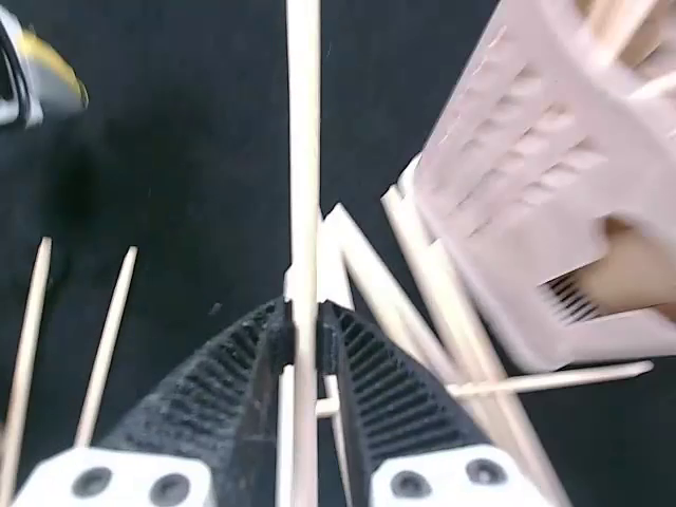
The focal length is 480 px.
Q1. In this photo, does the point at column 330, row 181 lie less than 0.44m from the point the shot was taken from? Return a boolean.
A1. True

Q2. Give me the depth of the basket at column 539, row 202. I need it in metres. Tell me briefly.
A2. The basket at column 539, row 202 sits about 0.197m away.

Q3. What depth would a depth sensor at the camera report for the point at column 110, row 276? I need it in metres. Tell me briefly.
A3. 0.262m or so.

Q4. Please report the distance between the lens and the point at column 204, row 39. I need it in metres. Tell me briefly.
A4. Roughly 0.305m.

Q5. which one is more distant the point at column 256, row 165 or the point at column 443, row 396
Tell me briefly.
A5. Looks like the point at column 256, row 165.

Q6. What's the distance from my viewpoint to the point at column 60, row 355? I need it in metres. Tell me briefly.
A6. That's 0.249m.

